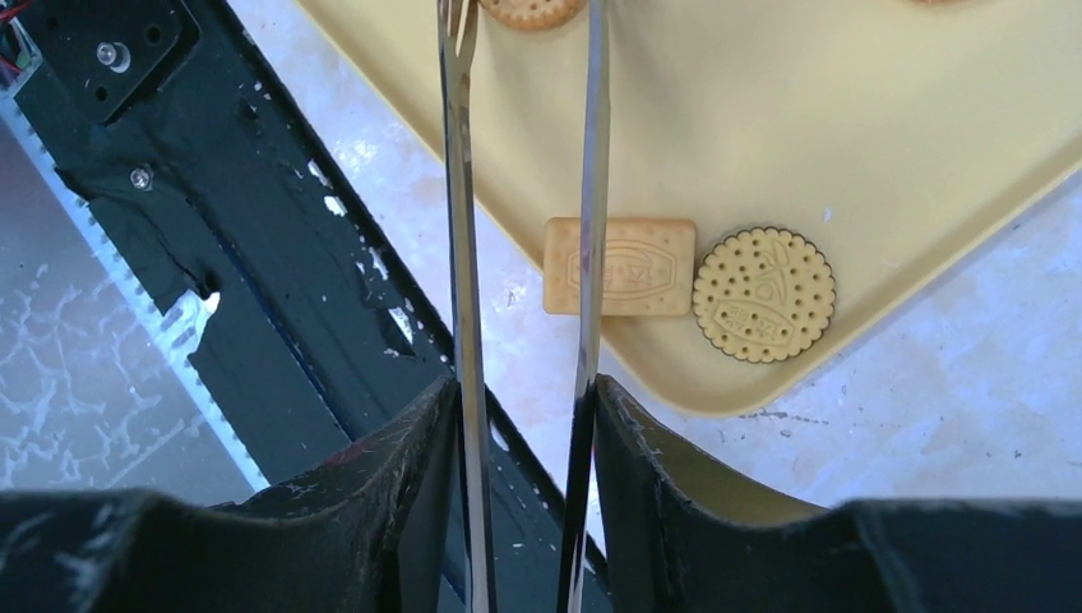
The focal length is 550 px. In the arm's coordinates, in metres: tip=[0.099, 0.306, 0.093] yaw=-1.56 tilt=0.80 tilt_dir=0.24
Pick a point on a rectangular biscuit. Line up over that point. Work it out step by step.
Rectangular biscuit: pixel (647, 243)
Where the gripper would land: (575, 340)
Error right in the image ≈ 0.028 m
Error up in the image ≈ 0.040 m
Image right, in the arm's axes = (cos(yaw), sin(yaw)) = (cos(-1.56), sin(-1.56)) = (0.011, -1.000)
Image up, in the arm's axes = (-sin(yaw), cos(yaw)) = (1.000, 0.011)
Move = error right * image right + error up * image up = 0.028 * (0.011, -1.000) + 0.040 * (1.000, 0.011) = (0.040, -0.028) m
New position = tip + move = (0.099, 0.306) + (0.040, -0.028) = (0.139, 0.278) m
Distance to move = sqrt(0.040^2 + (-0.028)^2) = 0.049 m
Lined up before the move (within 0.02 m)? 0.049 >= 0.02, so no
